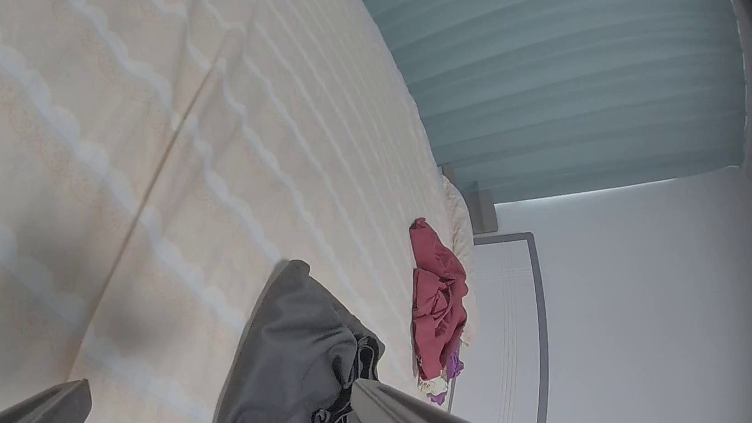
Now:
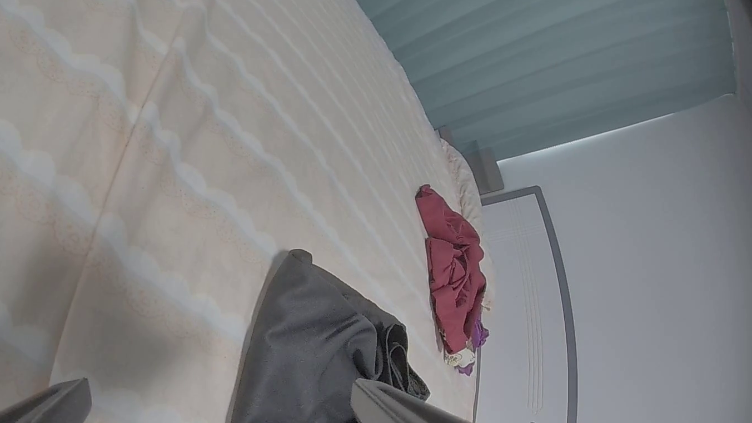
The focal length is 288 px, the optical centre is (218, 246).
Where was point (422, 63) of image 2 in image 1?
[435, 100]
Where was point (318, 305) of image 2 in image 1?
[310, 311]
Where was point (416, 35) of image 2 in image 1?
[433, 72]
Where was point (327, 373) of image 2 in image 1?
[310, 372]
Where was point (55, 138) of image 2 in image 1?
[109, 133]
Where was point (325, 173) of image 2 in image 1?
[329, 195]
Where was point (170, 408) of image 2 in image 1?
[175, 381]
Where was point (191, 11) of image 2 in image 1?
[233, 33]
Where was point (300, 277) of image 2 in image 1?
[297, 284]
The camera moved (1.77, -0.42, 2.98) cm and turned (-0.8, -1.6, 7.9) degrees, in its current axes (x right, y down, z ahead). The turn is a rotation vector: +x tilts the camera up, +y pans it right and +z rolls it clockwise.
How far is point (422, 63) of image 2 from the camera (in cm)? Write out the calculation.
Same point in image 1: (435, 100)
Lens distortion: too large to triangulate
Depth: about 111.8 cm
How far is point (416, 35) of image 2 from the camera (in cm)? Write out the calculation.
Same point in image 1: (433, 72)
Lens distortion: too large to triangulate
Depth: about 101.6 cm
